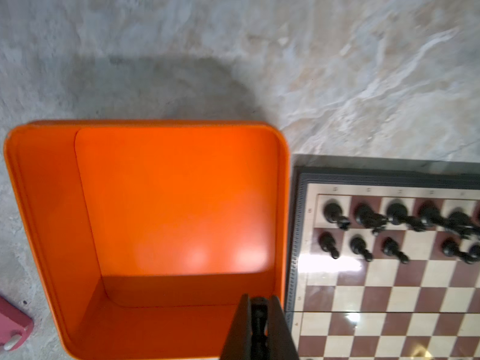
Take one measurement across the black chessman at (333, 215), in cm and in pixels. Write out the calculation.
True span ≈ 2.9 cm
Edge pixels: (326, 204), (344, 230)
Span in the image = √((344 − 326)² + (230 − 204)²) = 32 px
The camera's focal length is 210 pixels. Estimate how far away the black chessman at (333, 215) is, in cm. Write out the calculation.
Depth = focal length × true span / span in the image = 210 × 2.9 / 32 = 19.0 cm
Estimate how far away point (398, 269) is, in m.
0.212
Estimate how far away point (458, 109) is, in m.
0.191
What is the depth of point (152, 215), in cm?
20.1
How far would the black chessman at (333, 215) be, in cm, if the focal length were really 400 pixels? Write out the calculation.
Depth = focal length × true span / span in the image = 400 × 2.9 / 32 = 36.2 cm
